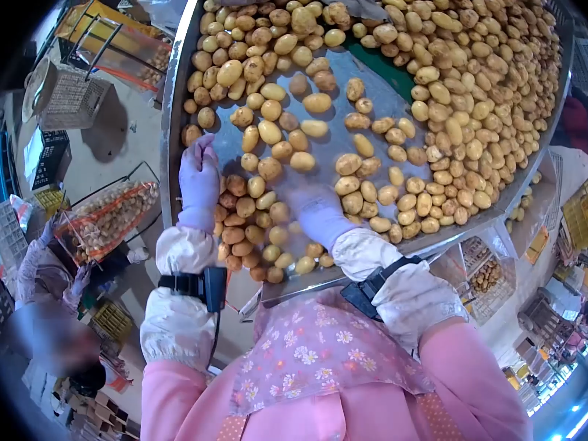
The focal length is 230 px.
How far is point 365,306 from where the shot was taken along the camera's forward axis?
1.072ft

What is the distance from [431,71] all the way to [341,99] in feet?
0.663

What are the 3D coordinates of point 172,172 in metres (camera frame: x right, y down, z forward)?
(-0.245, -0.098, 0.399)

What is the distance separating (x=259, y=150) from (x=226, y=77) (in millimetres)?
167

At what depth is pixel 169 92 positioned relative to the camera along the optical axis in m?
0.336

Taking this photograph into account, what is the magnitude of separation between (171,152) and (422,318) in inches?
20.22

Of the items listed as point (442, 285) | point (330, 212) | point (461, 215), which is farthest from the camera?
point (461, 215)

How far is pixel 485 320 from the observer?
0.878 meters

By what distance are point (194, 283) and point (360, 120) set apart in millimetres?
409

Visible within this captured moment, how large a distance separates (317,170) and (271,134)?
121 mm

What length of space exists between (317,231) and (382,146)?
0.813 ft

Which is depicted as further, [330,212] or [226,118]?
[226,118]

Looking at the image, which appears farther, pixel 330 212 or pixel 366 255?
pixel 330 212

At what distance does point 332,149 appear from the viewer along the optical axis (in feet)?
1.471

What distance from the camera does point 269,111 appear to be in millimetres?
393

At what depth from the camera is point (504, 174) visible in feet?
1.299

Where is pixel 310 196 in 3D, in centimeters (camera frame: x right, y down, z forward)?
(2.9, -4.3, 39.9)

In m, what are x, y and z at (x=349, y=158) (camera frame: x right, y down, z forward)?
(0.106, -0.123, 0.423)

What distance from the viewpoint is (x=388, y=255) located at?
31.9 cm

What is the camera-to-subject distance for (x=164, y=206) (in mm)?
412

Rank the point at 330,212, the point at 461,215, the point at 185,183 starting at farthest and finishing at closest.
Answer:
the point at 461,215, the point at 330,212, the point at 185,183

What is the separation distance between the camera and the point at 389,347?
230mm

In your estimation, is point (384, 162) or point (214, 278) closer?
point (214, 278)
